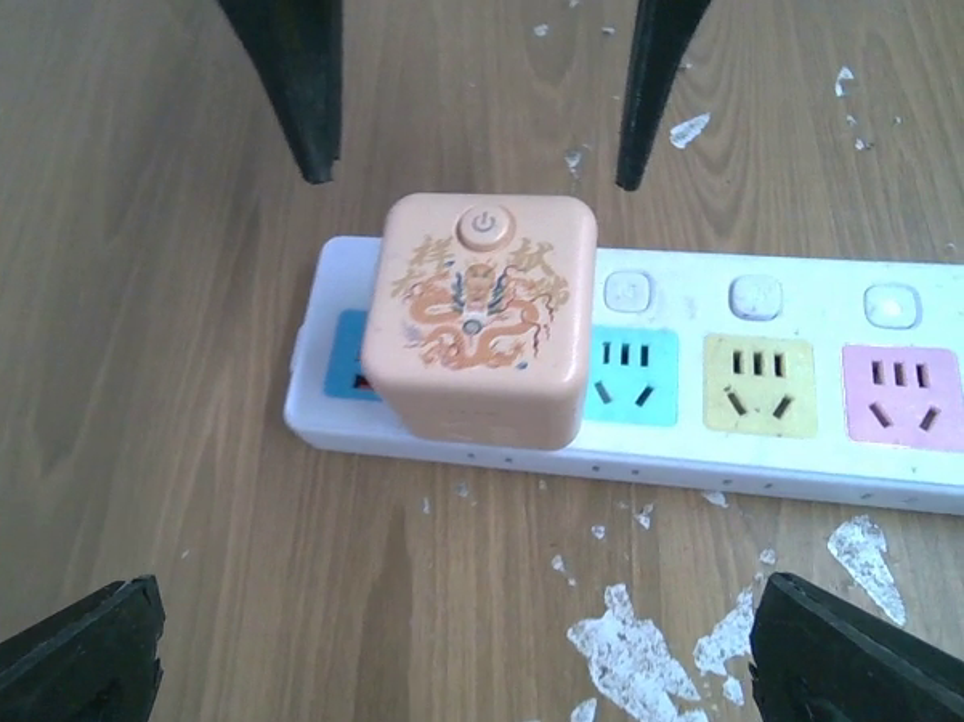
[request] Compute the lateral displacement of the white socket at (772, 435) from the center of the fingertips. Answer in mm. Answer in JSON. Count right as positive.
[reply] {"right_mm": 99}
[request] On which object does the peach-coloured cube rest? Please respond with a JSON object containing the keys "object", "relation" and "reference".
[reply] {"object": "peach-coloured cube", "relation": "on", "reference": "white power strip"}
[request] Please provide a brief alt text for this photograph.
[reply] Dragon-decorated cube on a white power strip
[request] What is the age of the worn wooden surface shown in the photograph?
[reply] The age of the wooden surface cannot be determined from the photograph.
